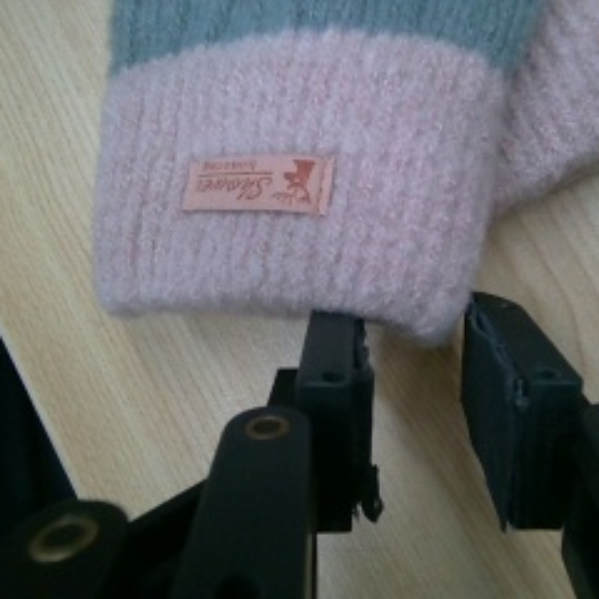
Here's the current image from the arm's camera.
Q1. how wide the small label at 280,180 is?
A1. 11 mm.

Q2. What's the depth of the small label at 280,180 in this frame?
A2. 101 mm.

